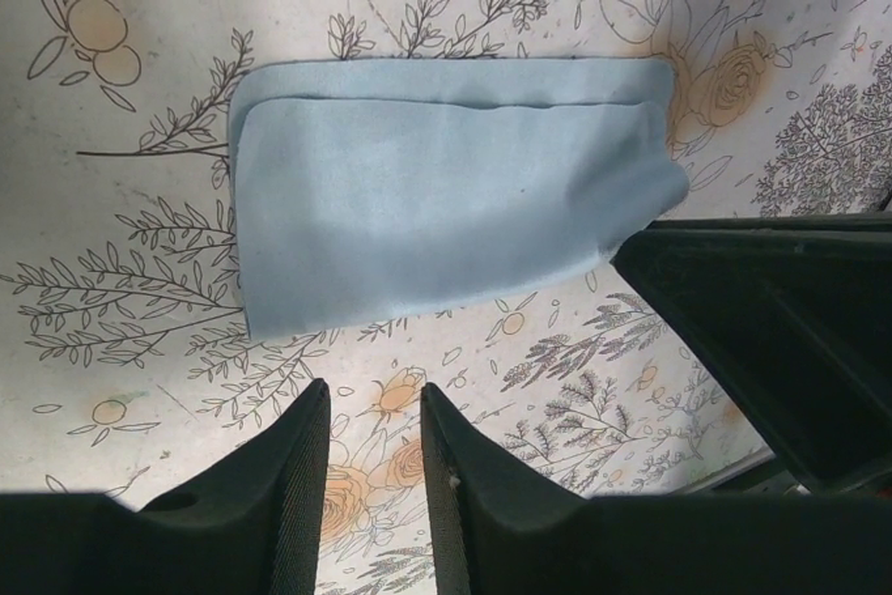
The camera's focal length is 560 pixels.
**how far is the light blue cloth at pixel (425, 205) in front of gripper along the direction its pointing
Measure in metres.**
0.05 metres from the fingertips.

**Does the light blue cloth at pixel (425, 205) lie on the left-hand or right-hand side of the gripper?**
My answer: right.

